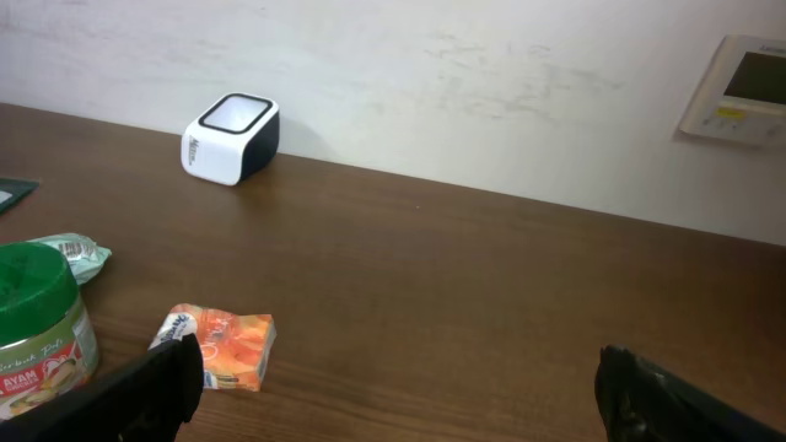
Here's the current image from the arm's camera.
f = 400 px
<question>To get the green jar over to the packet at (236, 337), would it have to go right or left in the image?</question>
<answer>Right.</answer>
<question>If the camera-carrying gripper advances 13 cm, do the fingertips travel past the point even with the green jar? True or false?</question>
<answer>True.</answer>
